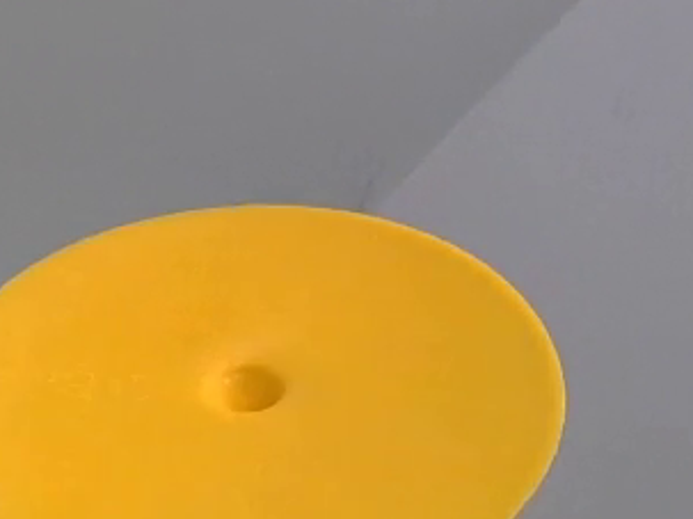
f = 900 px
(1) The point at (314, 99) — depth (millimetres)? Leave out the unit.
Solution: 772
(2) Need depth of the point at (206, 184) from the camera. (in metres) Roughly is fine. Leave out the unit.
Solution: 0.78
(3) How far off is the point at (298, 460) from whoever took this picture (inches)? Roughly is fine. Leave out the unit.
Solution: 4
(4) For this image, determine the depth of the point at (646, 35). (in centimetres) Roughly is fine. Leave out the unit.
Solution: 80
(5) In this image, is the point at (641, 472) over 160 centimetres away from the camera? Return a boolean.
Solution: false
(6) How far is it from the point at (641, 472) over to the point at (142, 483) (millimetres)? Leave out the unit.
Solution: 679
